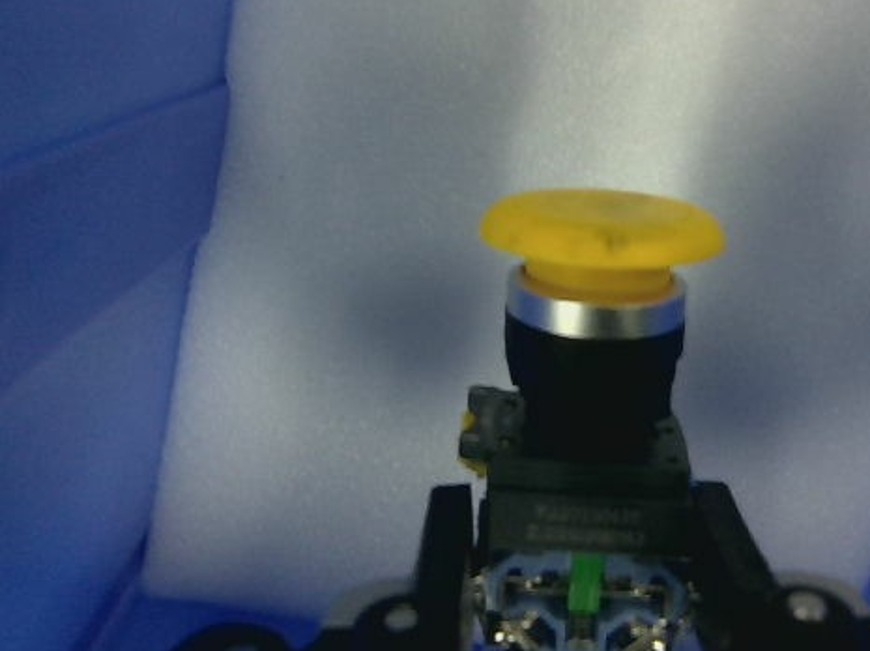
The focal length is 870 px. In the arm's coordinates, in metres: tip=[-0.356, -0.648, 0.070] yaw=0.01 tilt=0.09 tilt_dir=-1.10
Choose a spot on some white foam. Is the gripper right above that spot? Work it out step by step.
White foam: at (781, 0)
Spot straight below the gripper: (576, 534)
Offset right in the picture ≈ 0.048 m
Offset up in the picture ≈ 0.098 m
Picture right, in the arm's axes = (cos(yaw), sin(yaw)) = (cos(0.01), sin(0.01)) = (1.000, 0.010)
Picture up, in the arm's axes = (-sin(yaw), cos(yaw)) = (-0.010, 1.000)
Move = offset right × picture right + offset up × picture up = 0.048 × (1.000, 0.010) + 0.098 × (-0.010, 1.000) = (0.047, 0.098) m
New position = tip + move = (-0.356, -0.648) + (0.047, 0.098) = (-0.309, -0.550) m
Distance to move = √(0.047² + 0.098²) = 0.109 m
Lined up (within 0.02 m)? 0.109 ≥ 0.02, so no
